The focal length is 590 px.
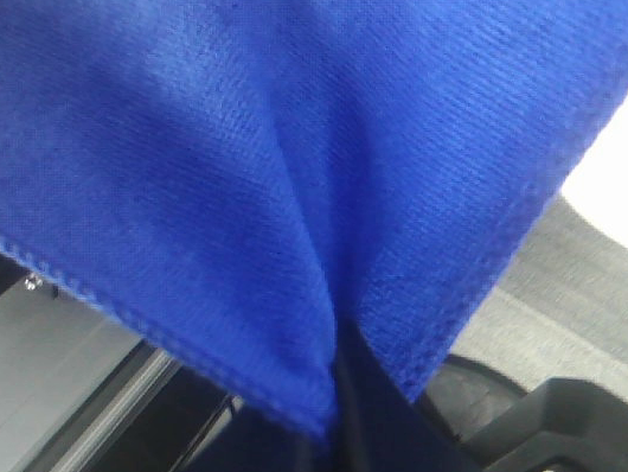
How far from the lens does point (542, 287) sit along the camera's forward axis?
1.33 meters

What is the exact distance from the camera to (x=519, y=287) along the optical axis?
1.36m

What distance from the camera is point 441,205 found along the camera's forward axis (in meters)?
0.11

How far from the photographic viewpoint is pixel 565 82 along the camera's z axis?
0.363 feet

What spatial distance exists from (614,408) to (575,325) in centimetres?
125.5

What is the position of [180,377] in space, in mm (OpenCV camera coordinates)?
(-93, 99, 420)

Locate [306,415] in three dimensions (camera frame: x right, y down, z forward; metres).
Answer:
(-0.001, 0.025, 0.084)

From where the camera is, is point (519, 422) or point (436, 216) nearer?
point (436, 216)

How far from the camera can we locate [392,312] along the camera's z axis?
0.362 ft

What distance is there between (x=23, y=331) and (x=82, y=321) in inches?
1.42

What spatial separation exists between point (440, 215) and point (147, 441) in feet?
1.09

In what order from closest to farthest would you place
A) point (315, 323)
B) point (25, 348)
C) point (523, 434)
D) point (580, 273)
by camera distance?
point (315, 323), point (523, 434), point (25, 348), point (580, 273)

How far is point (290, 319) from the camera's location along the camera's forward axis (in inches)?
4.11

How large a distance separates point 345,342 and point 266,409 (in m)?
0.03

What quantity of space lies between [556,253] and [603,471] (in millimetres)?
1148

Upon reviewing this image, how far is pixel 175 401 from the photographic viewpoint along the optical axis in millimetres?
408

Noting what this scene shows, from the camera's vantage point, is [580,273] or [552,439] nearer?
[552,439]

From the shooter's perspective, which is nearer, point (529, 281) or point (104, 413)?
point (104, 413)

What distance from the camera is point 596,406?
204 millimetres

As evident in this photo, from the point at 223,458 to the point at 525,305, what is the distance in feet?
4.63

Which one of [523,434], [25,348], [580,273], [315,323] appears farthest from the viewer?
[580,273]

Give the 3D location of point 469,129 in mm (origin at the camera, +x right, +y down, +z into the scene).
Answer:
(30, -20, 113)

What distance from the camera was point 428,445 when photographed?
3.00 inches
